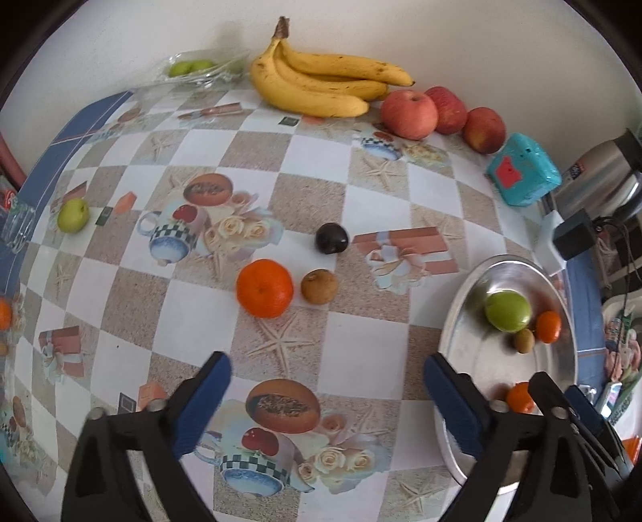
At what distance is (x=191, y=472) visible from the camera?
4.96 inches

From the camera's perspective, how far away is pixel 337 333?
18.1 centimetres

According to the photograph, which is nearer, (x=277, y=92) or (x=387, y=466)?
(x=387, y=466)

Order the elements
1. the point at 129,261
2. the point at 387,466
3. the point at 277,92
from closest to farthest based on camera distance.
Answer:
the point at 387,466 → the point at 129,261 → the point at 277,92

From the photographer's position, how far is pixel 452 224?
0.752 ft

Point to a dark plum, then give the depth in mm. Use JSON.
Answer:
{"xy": [332, 238], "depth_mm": 184}

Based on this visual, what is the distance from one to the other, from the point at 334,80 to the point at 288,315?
325mm

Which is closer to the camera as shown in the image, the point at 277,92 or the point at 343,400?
the point at 343,400

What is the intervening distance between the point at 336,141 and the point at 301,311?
0.629ft

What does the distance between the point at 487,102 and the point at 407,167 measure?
273 mm

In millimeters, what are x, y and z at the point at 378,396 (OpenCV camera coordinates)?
(40, 85, 169)

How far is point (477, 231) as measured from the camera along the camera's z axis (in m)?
0.233

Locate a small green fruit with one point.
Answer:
(74,215)

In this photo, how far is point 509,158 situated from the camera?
9.00 inches

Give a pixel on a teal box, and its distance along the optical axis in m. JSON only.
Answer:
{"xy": [523, 170], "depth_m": 0.214}

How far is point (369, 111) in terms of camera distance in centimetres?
28.6

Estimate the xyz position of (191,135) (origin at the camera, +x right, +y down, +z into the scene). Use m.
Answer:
(-0.161, -0.178, 0.227)

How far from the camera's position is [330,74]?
0.248m

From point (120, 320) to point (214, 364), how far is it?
6.01 inches

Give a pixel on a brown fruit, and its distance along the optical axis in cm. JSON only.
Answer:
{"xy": [319, 286], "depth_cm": 16.8}

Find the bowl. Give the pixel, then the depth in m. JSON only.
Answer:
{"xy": [473, 361], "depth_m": 0.186}

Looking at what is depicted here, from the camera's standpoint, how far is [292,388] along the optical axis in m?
0.163
